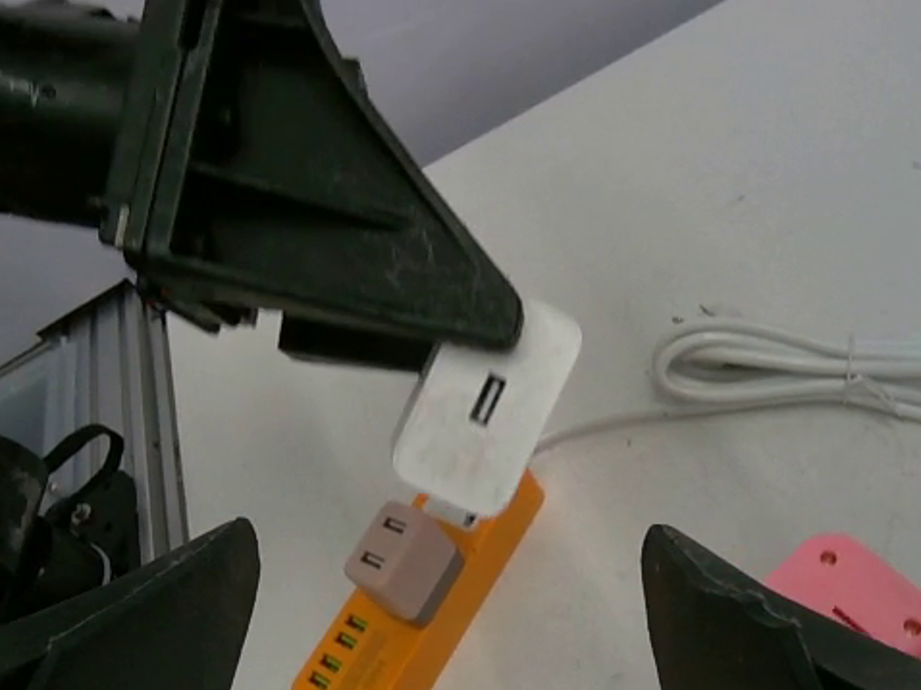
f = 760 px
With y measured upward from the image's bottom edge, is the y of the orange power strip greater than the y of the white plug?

No

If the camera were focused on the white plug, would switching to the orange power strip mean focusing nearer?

No

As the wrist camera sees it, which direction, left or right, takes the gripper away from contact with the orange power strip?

Right

